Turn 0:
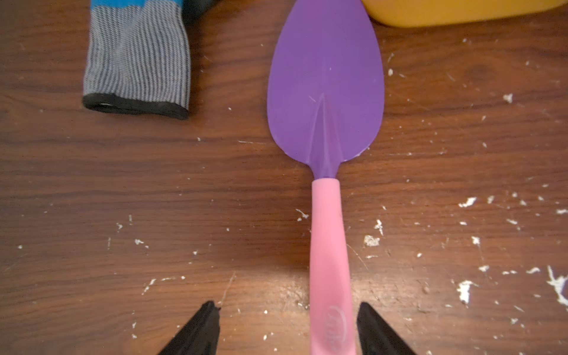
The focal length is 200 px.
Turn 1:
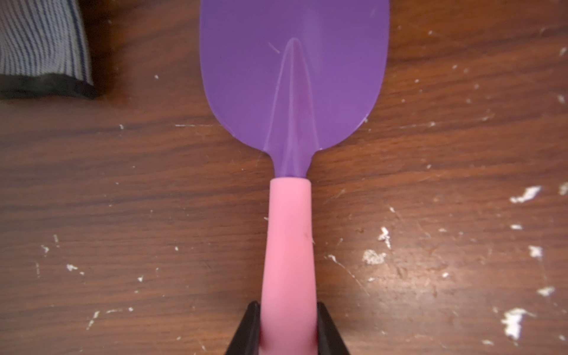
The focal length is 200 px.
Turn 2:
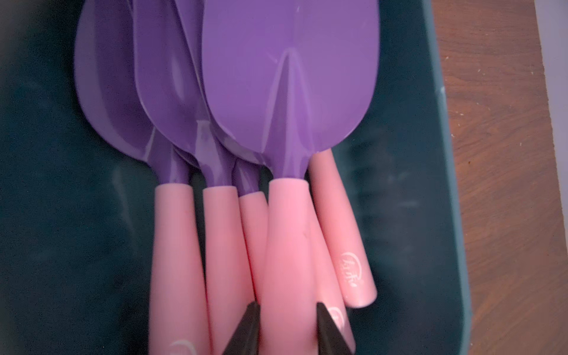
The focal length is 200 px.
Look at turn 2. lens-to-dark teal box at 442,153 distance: 101 mm.
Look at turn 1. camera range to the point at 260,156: 93 mm.
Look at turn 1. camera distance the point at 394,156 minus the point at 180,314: -26 mm.
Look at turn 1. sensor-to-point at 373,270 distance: 95 mm.
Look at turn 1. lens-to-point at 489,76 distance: 78 mm.
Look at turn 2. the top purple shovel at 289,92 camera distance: 86 mm.
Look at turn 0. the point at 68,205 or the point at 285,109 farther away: The point at 68,205.
